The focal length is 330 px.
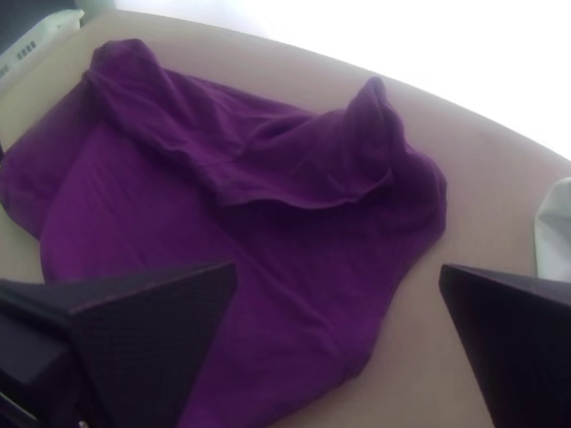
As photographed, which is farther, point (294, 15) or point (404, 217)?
point (294, 15)

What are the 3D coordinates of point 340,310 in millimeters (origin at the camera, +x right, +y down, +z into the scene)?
(41, 76, 251)

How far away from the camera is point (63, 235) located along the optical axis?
274 millimetres

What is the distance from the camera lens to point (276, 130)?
0.321 m

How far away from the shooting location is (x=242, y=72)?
42.7 centimetres

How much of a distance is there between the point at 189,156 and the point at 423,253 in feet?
0.783

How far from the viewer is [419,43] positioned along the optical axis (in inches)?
21.52

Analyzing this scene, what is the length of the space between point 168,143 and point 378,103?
21.6 cm

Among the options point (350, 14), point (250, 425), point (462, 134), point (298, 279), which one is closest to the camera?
point (250, 425)

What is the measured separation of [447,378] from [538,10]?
0.554 meters

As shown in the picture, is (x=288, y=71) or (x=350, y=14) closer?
(x=288, y=71)

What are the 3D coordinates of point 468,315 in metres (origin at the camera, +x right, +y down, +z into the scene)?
(0.051, 0.031, 0.081)

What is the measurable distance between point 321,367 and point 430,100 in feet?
1.113

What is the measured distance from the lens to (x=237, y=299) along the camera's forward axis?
260mm

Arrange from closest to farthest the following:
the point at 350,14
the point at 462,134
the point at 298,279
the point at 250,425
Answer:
the point at 250,425 < the point at 298,279 < the point at 462,134 < the point at 350,14

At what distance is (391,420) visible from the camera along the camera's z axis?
0.690 feet

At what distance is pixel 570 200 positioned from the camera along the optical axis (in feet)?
0.795

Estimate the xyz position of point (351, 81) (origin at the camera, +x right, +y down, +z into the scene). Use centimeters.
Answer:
(8.3, -17.3, 40.0)

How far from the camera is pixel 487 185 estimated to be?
30.5cm

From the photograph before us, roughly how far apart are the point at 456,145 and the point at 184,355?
35.6 centimetres

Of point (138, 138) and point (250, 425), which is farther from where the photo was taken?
point (138, 138)

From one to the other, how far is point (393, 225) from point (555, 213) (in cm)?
18.1

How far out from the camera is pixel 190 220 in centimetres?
29.6
